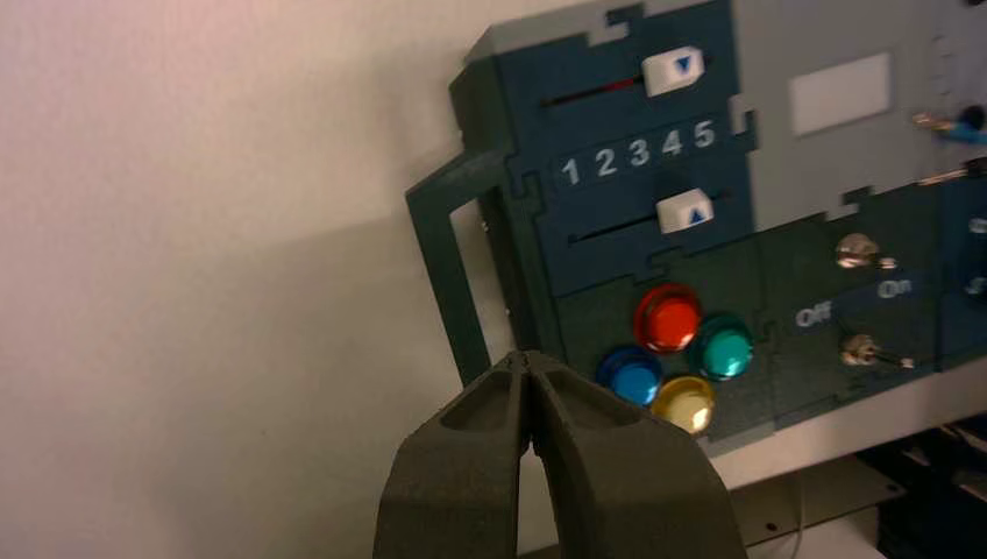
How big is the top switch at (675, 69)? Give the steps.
Real size ~ 2.2 cm
Edges: (645, 78), (703, 62)
Apparent size = sqrt((703 - 645)**2 + (78 - 62)**2) = 60 px
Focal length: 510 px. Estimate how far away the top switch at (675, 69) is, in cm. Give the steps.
Distance = focal length * real size / apparent size = 510 * 2.2 / 60 = 18.7 cm
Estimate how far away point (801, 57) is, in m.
0.216
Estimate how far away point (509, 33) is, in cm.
19.2
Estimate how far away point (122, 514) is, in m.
0.299
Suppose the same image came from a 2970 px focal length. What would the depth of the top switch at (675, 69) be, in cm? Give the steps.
Distance = focal length * real size / apparent size = 2970 * 2.2 / 60 = 108.9 cm
